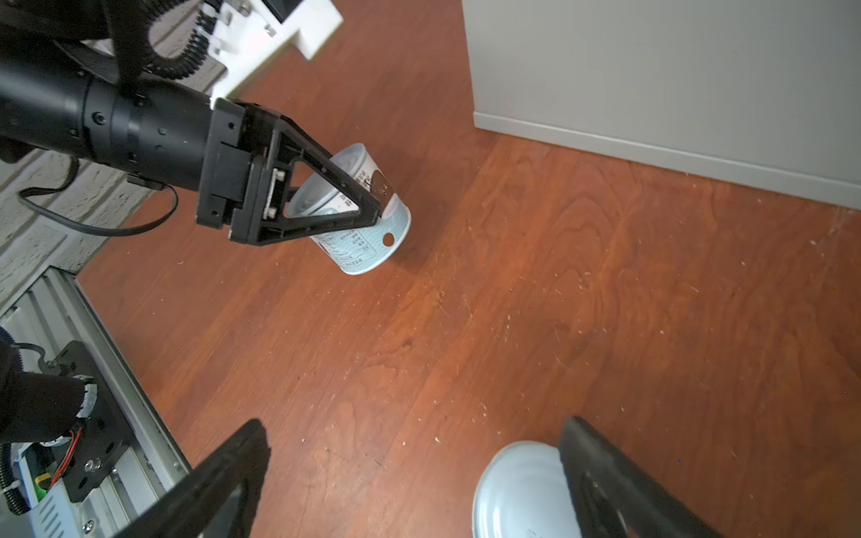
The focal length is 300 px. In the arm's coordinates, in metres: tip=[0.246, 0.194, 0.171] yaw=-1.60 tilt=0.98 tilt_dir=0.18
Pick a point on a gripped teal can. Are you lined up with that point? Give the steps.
Gripped teal can: at (359, 251)
Going straight down, the gripper lands at: (472, 431)
Offset right in the image ≈ -0.060 m
Offset up in the image ≈ 0.111 m
Image right, in the arm's axes = (cos(yaw), sin(yaw)) = (cos(-1.60), sin(-1.60)) = (-0.029, -1.000)
Image up, in the arm's axes = (-sin(yaw), cos(yaw)) = (1.000, -0.029)
Move = offset right · image right + offset up · image up = -0.060 · (-0.029, -1.000) + 0.111 · (1.000, -0.029) = (0.113, 0.057) m
Goal = tip + move = (0.246, 0.194) + (0.113, 0.057) = (0.359, 0.251) m
Length of the move = √(0.113² + 0.057²) = 0.127 m
Lined up (within 0.02 m)? 0.127 ≥ 0.02, so no
